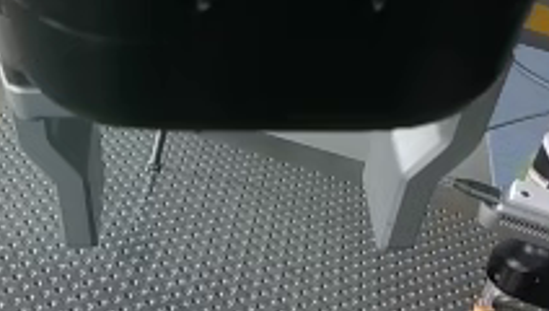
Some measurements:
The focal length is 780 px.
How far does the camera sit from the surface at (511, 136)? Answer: 1165 millimeters.
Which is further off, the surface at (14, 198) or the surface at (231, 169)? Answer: The surface at (231, 169).
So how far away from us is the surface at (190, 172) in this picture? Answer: 910 millimeters.
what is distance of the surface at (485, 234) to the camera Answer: 978 millimeters.
